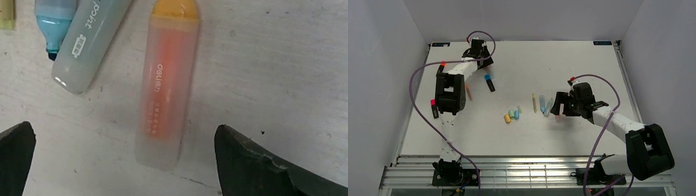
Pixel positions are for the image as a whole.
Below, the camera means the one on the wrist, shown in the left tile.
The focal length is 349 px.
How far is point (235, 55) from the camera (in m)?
0.165
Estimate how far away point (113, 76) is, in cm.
19.4
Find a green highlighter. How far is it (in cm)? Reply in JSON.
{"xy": [106, 18], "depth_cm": 17.3}
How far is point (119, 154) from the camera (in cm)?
20.4
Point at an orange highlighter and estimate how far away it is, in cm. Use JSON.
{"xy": [169, 80], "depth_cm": 16.7}
